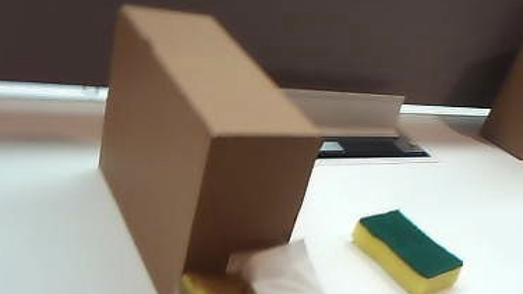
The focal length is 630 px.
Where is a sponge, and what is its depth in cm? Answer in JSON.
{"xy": [410, 257], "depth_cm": 65.3}
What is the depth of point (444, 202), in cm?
85.3
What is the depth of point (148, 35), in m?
0.541
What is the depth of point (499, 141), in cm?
112.0
